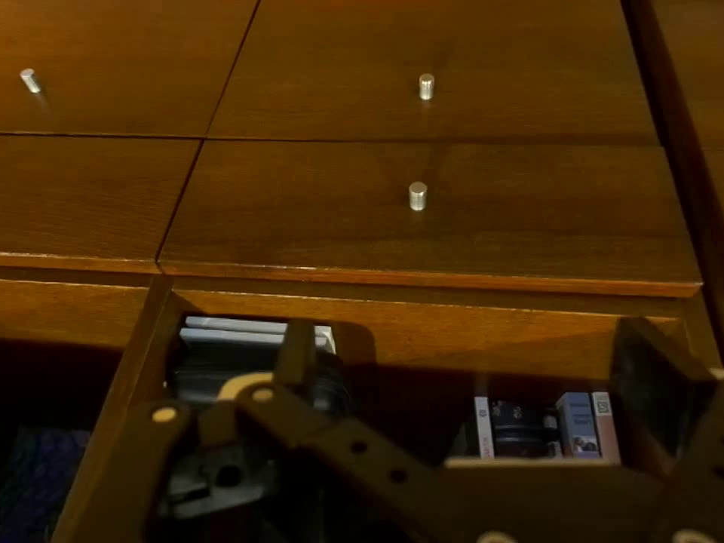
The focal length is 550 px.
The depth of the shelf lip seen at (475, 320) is 0.372 m.
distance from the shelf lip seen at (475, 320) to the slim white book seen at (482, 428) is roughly 0.135 m
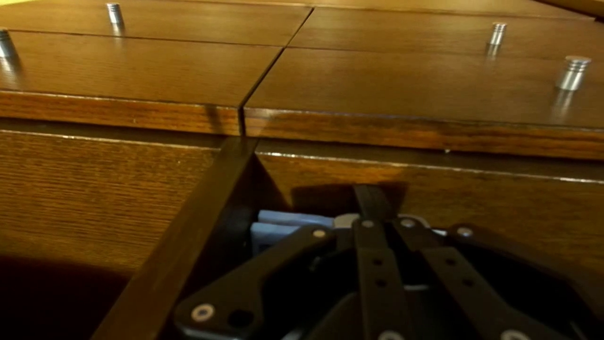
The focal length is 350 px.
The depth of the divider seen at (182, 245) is 0.110 m.
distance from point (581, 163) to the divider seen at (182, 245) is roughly 0.175 m
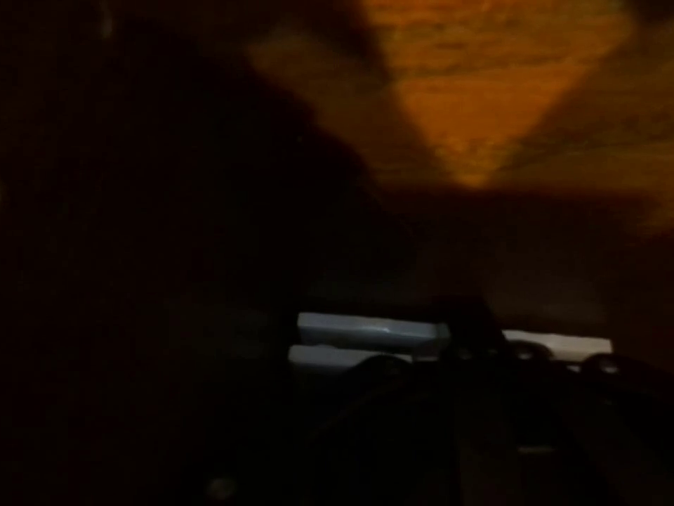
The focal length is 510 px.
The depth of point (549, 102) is 0.089 m.
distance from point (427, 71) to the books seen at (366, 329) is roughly 0.081 m
